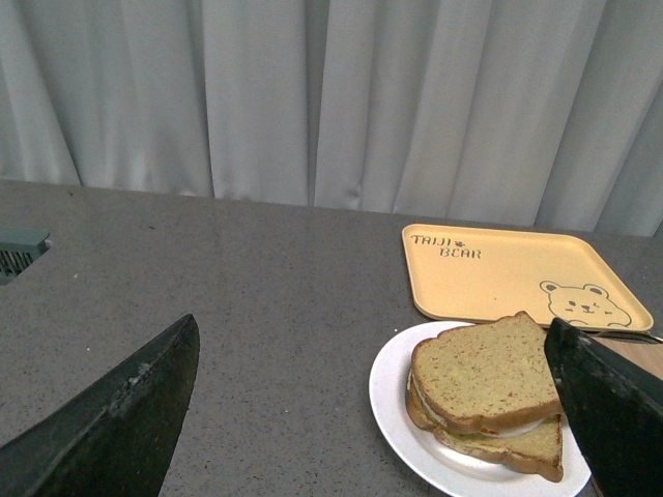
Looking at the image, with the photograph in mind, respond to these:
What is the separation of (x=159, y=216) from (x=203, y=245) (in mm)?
128

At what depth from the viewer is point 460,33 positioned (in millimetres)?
575

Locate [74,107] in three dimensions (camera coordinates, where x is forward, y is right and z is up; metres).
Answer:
(0.708, -0.444, 0.255)

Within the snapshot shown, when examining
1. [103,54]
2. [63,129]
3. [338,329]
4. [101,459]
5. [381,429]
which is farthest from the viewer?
[63,129]

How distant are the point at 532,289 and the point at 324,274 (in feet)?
0.97

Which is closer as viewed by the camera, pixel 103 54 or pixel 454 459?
pixel 454 459

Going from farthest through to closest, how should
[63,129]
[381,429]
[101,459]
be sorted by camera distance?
[63,129], [381,429], [101,459]

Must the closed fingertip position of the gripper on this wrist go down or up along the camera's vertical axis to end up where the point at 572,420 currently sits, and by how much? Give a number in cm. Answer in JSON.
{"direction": "down", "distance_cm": 1.8}

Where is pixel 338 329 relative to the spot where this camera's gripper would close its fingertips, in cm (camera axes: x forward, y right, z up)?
(39.4, -0.2, -7.2)

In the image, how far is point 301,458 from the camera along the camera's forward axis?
0.36 m

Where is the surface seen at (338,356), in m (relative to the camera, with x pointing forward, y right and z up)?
(0.458, 0.008, -0.113)

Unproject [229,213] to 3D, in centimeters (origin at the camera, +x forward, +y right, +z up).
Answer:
(72.4, -17.8, 7.1)

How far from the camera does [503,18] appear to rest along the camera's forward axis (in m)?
0.57

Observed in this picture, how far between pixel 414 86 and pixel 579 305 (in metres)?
0.40

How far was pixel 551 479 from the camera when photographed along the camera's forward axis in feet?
1.07

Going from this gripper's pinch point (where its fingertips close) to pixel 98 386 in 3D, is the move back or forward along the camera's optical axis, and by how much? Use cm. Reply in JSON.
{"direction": "back", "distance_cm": 2.9}

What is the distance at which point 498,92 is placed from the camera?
62.4cm

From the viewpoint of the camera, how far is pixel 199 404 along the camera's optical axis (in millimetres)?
397

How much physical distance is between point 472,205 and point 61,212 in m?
0.71

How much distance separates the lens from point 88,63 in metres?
0.66

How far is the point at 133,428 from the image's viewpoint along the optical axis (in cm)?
7.2

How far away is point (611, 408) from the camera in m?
0.08

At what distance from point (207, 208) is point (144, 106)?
19.2 cm

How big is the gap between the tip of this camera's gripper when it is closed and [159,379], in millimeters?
49

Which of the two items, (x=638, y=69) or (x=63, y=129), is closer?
(x=638, y=69)

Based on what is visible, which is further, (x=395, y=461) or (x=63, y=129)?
(x=63, y=129)

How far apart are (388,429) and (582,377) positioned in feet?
0.97
